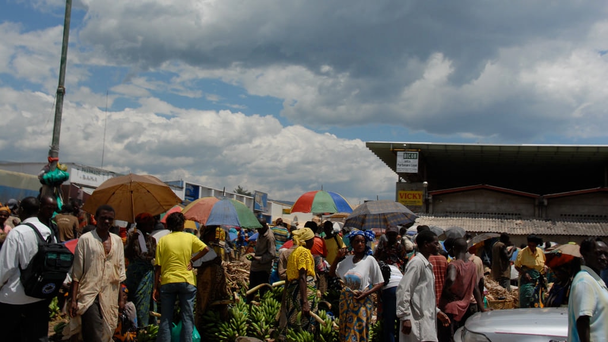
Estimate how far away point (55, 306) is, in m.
8.38
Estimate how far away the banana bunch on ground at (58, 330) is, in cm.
717.2
